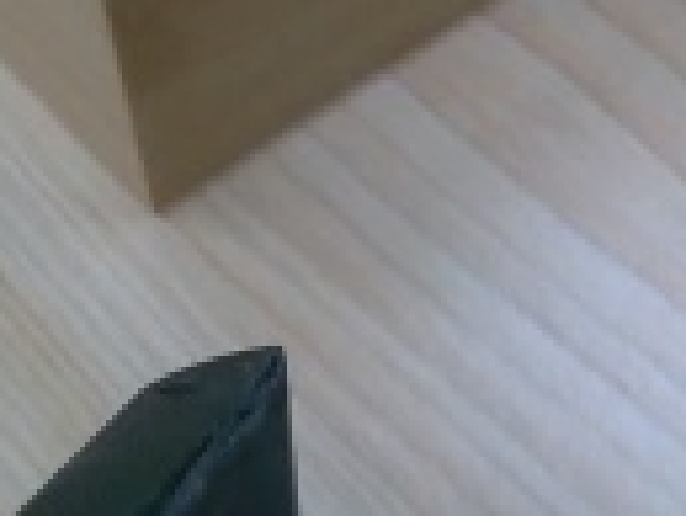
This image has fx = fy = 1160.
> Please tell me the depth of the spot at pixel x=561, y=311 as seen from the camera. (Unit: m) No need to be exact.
0.15 m
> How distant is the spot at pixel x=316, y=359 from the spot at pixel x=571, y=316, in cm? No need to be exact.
3 cm
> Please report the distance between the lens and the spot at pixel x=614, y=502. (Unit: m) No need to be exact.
0.14 m
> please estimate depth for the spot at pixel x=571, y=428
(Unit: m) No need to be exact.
0.14 m
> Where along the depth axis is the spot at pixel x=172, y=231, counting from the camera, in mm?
154 mm
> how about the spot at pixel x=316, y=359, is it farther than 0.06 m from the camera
Yes
